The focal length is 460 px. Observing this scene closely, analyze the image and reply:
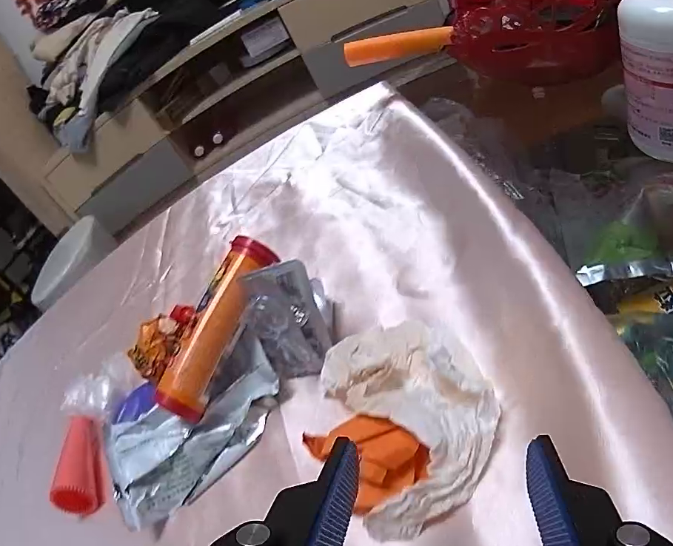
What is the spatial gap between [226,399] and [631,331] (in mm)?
251

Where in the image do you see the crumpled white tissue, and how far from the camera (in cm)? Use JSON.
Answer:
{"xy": [440, 400], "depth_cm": 17.4}

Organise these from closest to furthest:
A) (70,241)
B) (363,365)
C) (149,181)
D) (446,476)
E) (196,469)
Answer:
(446,476)
(363,365)
(196,469)
(70,241)
(149,181)

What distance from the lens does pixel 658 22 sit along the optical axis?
0.17 metres

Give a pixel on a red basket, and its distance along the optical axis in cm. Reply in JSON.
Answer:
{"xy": [543, 14], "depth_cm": 26.1}

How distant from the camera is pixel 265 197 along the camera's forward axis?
412mm

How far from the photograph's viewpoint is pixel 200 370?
8.72 inches

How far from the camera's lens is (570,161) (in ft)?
1.05

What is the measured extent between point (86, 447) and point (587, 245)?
41.1cm

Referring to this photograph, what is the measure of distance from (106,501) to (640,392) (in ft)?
1.07

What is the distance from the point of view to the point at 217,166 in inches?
61.97

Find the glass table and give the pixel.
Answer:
[549,175]

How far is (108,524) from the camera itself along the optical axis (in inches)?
9.78

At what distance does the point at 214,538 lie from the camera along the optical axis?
0.667 feet

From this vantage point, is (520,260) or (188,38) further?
(188,38)

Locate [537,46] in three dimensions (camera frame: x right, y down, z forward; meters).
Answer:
(0.137, -0.176, 0.287)

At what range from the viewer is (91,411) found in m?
0.29

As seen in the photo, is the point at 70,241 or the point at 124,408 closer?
the point at 124,408

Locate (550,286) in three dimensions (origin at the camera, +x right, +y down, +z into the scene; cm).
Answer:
(9.2, 0.4, 18.2)

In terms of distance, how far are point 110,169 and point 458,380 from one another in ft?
5.25
